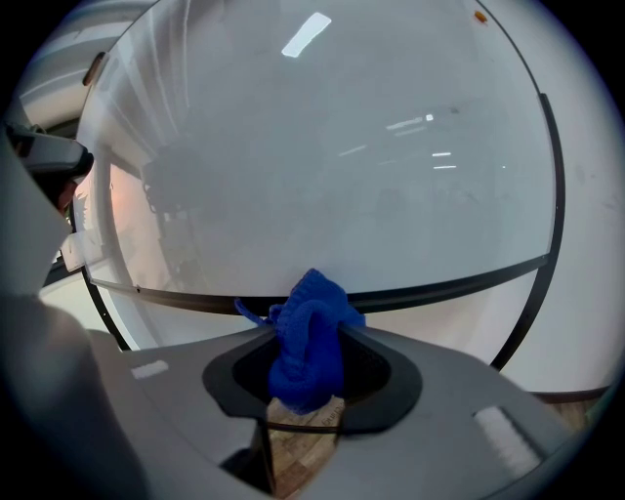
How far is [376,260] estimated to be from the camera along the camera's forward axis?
0.333 feet

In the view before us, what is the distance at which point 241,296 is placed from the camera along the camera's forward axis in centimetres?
11.5

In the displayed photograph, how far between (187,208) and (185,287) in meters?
0.079

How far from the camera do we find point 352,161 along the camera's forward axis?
0.084 m

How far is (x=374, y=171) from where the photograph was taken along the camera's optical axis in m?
0.085

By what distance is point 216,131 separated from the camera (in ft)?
0.262

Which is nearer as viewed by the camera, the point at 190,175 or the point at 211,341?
the point at 211,341

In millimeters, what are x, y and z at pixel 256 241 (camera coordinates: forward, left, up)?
(102, 41, 6)

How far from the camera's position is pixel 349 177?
3.44 inches

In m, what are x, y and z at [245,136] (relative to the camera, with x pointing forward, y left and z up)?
(0.082, 0.046, 0.078)

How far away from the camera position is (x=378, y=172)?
0.085 meters

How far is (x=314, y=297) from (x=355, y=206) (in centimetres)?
6.6

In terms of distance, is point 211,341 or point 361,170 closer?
point 211,341

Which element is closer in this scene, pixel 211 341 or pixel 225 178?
pixel 211 341

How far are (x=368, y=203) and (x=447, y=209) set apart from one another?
2.61 inches

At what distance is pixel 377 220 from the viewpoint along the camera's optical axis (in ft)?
0.308

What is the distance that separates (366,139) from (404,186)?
0.040 meters

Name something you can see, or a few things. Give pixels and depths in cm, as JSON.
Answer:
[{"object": "blue cloth", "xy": [308, 337], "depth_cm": 8.6}]
